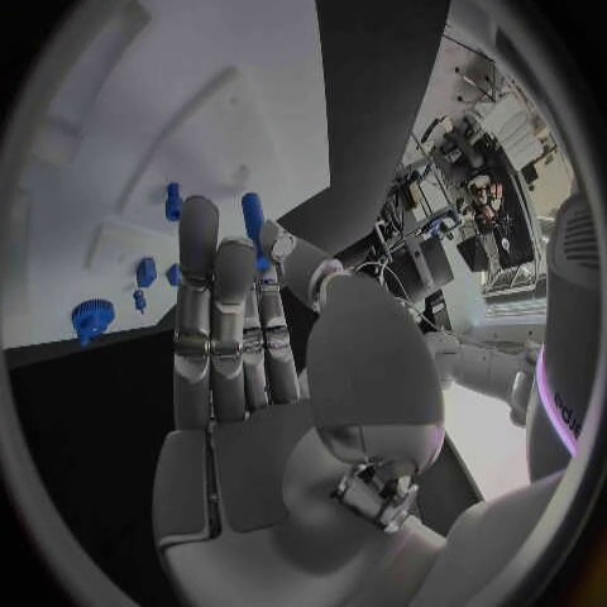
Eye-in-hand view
the surface at (210, 175) or the surface at (195, 152) nearer to camera
A. the surface at (210, 175)
B. the surface at (195, 152)

B. the surface at (195, 152)

So how far away from us is the surface at (310, 187) in this picture?
A. 10.2 cm
B. 19.7 cm

B. 19.7 cm

The surface at (390, 234) is how far from the camera?
A. 154.8 cm
B. 333.1 cm

A. 154.8 cm

I'd like to know which is nearer the camera: the surface at (256, 144) or the surface at (168, 168).
A. the surface at (256, 144)
B. the surface at (168, 168)

B. the surface at (168, 168)

Depth reading at the surface at (372, 192)?
A. 29.2 cm
B. 62.1 cm

A. 29.2 cm

